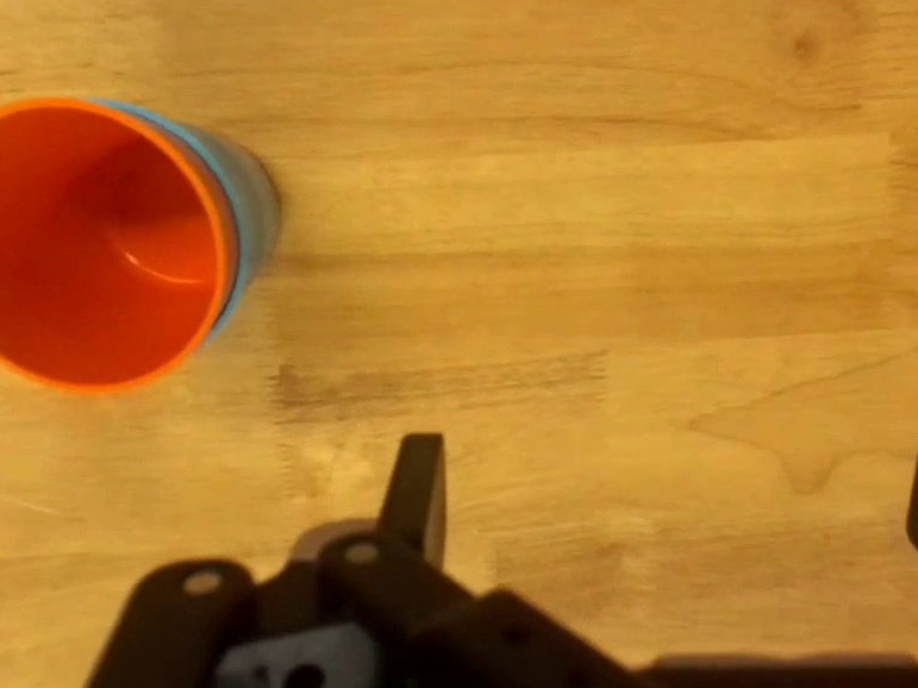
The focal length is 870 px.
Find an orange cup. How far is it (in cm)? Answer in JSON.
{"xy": [76, 249], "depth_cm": 28.9}
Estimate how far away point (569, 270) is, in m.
0.336
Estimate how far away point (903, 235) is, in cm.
33.6
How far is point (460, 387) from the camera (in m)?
0.348
